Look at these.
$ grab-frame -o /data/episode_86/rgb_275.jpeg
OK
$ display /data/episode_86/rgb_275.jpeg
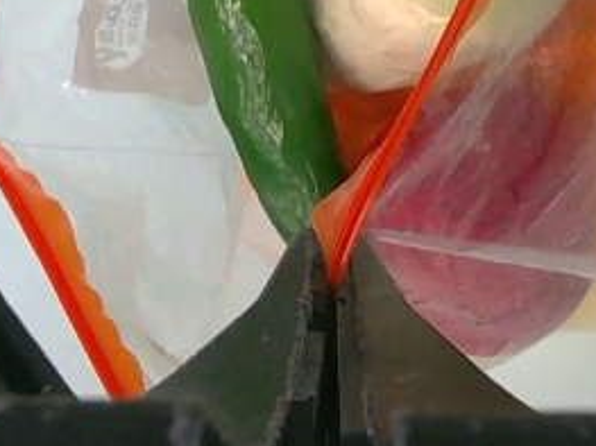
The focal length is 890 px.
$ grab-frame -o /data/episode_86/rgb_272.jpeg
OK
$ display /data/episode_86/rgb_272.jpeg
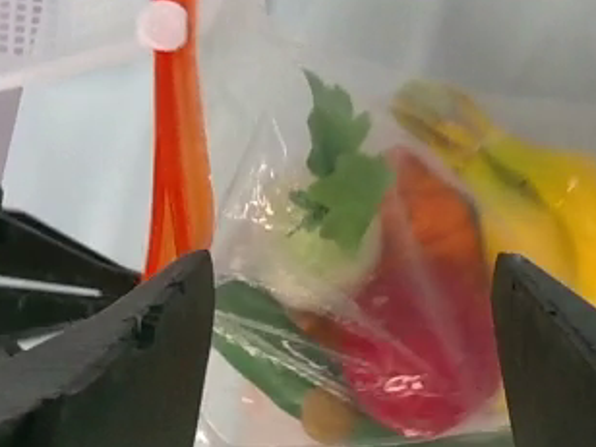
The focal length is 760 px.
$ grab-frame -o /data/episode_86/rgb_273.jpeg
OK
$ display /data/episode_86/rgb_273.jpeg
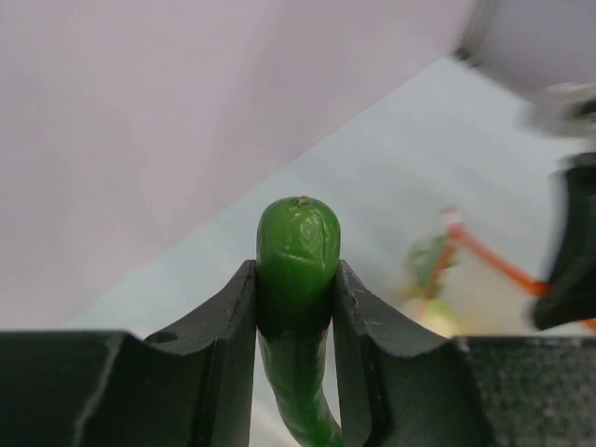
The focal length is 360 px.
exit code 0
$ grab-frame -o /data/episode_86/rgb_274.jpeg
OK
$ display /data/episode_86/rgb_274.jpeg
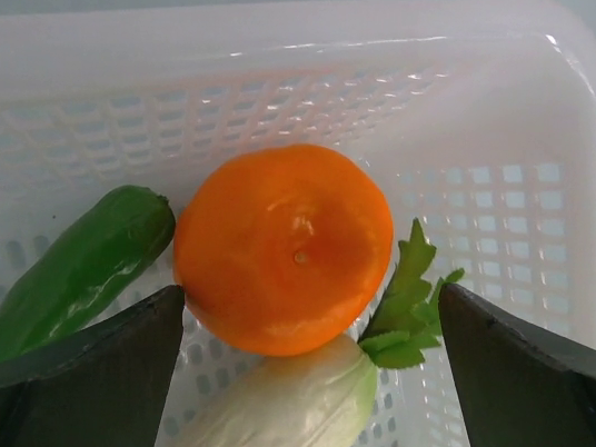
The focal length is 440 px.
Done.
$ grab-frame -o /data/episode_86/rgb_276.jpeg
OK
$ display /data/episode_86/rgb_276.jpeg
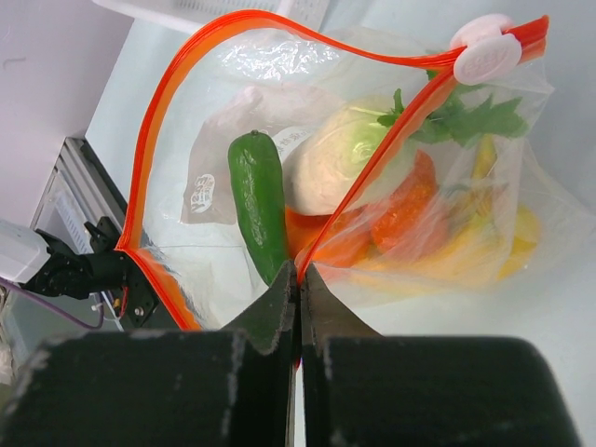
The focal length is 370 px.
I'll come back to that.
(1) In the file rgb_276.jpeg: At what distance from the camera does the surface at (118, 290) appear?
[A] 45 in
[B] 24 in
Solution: B
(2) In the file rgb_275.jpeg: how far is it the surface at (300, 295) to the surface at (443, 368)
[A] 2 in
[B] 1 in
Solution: B
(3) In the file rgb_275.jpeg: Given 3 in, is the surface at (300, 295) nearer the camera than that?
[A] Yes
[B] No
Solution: B
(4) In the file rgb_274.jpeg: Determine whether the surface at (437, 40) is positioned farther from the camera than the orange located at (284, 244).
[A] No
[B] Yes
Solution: A
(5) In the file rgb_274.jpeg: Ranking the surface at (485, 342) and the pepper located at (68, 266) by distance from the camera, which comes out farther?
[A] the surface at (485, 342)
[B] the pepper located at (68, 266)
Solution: B
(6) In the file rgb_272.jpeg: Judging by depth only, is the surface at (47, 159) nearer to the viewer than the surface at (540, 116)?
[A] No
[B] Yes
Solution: A
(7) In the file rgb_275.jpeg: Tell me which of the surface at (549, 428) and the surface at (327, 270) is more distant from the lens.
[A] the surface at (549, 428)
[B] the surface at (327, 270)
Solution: B
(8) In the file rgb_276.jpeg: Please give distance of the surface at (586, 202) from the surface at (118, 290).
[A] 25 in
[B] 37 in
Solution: A
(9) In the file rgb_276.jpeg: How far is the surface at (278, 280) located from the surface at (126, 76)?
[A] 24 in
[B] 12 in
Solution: A
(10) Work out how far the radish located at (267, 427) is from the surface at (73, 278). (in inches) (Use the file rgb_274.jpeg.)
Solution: 3 in
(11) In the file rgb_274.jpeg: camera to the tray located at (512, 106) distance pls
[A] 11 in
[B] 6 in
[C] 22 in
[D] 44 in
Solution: B
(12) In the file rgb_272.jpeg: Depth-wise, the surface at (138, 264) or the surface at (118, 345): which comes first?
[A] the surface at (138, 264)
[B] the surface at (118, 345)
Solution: B
